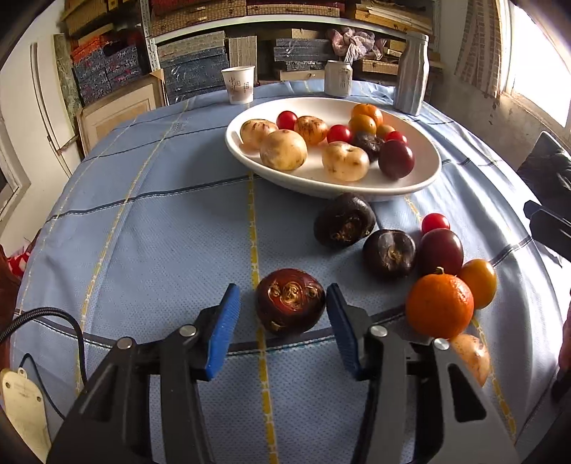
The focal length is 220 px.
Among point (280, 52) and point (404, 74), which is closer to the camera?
point (404, 74)

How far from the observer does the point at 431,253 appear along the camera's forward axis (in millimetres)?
128

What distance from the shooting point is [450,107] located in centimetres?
104.8

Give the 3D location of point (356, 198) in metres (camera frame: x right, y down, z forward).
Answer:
(0.050, -0.025, 0.141)

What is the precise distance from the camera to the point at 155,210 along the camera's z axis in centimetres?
20.0

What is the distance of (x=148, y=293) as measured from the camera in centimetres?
14.1

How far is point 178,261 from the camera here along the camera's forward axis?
0.526 feet

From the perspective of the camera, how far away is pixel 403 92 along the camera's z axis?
36.0 cm

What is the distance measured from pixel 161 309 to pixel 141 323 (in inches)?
0.78

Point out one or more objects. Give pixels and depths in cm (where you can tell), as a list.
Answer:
- brown water chestnut (290, 301)
- bench (161, 232): 18.0 cm

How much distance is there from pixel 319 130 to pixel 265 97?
301 mm

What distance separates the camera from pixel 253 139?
0.709ft

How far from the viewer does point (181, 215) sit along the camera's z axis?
19.2 centimetres

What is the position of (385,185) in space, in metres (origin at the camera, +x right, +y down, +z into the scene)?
(0.102, -0.050, 0.197)

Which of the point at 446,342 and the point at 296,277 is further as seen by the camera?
the point at 296,277

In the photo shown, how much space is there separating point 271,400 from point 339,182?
0.183 meters

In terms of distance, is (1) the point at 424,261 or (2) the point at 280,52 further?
(2) the point at 280,52

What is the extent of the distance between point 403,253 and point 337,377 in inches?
3.59
